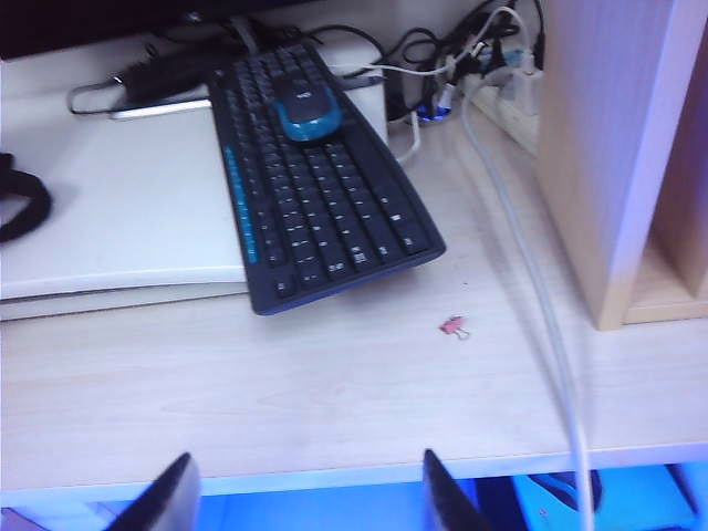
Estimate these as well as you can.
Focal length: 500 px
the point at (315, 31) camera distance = 69.8 cm
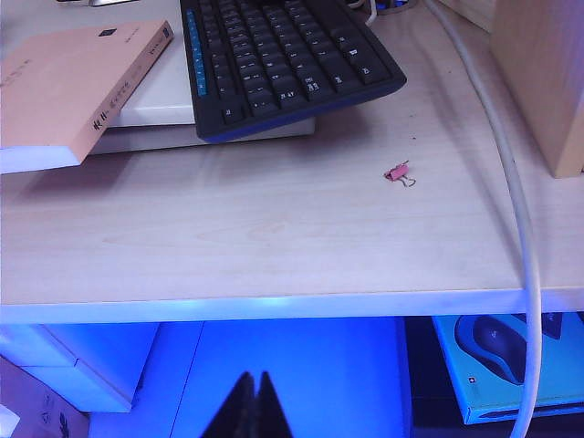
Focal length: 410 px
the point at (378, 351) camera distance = 98.8 cm
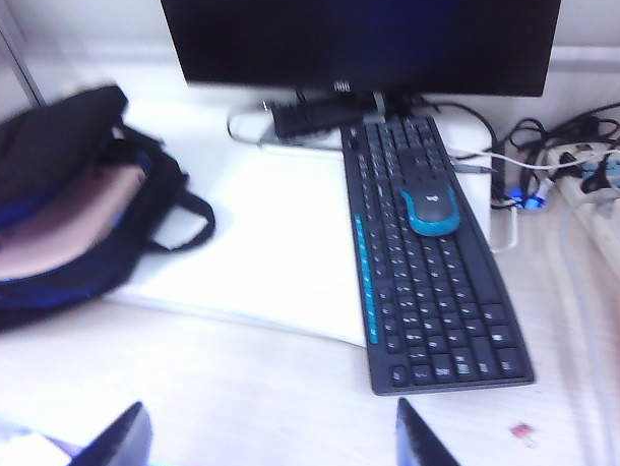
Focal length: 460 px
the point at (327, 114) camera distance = 75.1 cm
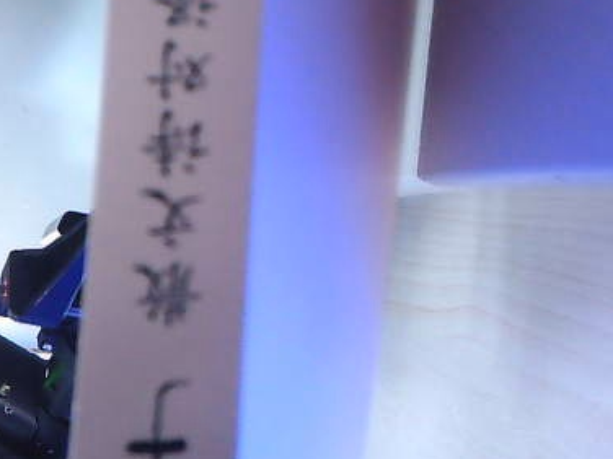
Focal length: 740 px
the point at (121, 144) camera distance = 7.2 cm
